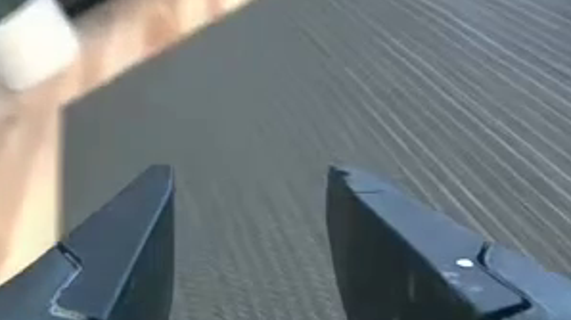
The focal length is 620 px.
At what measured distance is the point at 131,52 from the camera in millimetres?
576

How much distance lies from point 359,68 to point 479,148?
114 mm

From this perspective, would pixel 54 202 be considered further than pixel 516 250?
Yes

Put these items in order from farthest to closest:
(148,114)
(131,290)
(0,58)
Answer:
1. (0,58)
2. (148,114)
3. (131,290)

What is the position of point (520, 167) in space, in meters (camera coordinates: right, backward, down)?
(0.104, -0.297, 0.002)

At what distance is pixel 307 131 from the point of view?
37.9 centimetres

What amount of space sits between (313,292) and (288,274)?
18 millimetres

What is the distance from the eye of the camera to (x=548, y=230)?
268 mm

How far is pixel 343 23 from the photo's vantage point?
45.5 cm

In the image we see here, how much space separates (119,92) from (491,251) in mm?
478

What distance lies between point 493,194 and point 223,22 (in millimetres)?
321

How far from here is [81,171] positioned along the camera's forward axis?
45.0cm

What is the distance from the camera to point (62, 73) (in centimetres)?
61.1

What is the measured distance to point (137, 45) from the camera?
1.908 feet

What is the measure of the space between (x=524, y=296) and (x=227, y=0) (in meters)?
0.535

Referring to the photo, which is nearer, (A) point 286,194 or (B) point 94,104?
(A) point 286,194

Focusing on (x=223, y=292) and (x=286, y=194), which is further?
(x=286, y=194)

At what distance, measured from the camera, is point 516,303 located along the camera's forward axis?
6.7cm

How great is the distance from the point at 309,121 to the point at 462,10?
0.123 m

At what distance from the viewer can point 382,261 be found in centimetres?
8.8

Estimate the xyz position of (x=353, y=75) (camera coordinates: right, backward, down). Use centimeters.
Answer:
(4.2, -40.3, -5.4)

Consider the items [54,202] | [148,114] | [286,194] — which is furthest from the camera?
[148,114]

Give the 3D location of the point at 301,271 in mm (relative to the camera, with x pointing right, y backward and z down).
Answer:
(6, -302, 51)
